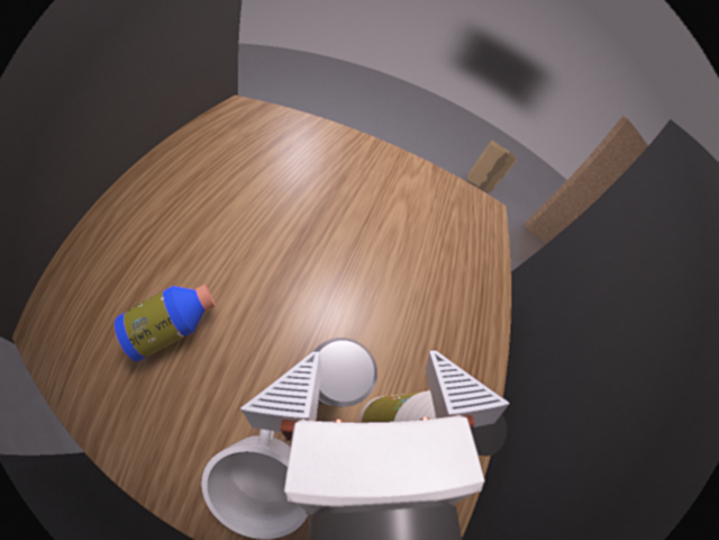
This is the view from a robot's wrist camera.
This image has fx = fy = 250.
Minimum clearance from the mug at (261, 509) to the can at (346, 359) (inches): 1.4
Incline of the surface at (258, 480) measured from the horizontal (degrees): 0
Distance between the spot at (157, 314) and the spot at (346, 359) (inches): 8.5
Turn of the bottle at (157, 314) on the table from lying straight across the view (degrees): 36
